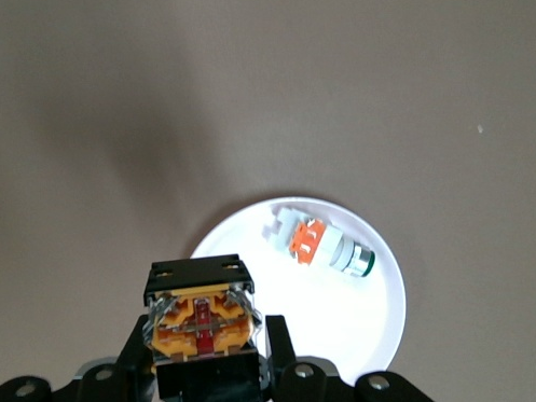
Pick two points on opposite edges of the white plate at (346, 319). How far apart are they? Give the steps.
Actual size ~ 17.0 cm
Opposite edges: (246, 208), (396, 348)
Apparent size = sqrt((396 - 246)**2 + (348 - 208)**2) = 205 px
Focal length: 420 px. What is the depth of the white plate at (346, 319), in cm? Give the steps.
Depth = focal length * actual size / apparent size = 420 * 17.0 / 205 = 34.8 cm
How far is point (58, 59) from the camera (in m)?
0.32
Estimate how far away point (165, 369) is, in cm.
11.9
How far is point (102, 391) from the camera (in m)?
0.11
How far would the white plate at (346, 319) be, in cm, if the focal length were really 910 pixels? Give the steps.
Depth = focal length * actual size / apparent size = 910 * 17.0 / 205 = 75.5 cm
